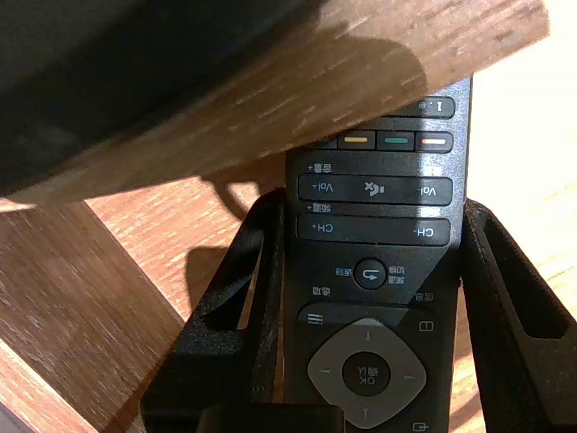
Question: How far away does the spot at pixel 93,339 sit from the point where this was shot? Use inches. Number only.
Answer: 5.1

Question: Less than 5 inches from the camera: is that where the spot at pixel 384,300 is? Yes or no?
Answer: yes

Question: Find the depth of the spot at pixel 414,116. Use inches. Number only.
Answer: 3.5

